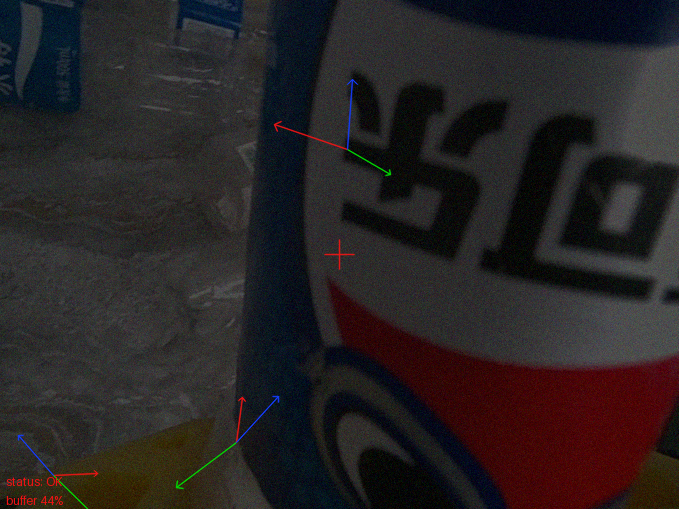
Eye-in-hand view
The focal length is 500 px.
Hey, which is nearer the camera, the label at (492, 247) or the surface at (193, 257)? the label at (492, 247)
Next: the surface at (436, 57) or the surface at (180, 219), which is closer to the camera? the surface at (436, 57)
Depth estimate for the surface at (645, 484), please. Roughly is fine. 6 centimeters
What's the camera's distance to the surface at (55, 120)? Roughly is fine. 31 centimeters
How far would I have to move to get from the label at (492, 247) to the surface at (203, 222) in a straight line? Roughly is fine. 30 centimeters
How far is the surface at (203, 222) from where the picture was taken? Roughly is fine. 32 centimeters
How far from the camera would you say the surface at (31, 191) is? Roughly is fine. 29 centimeters
